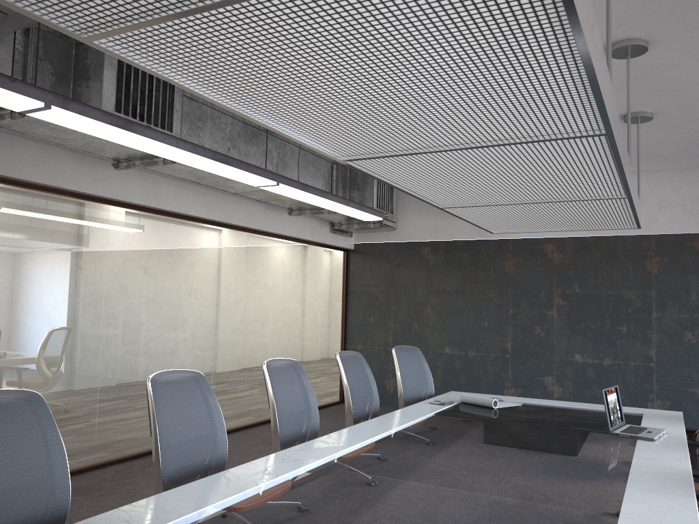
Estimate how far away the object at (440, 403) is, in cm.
488.7
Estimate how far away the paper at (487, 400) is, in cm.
497.8
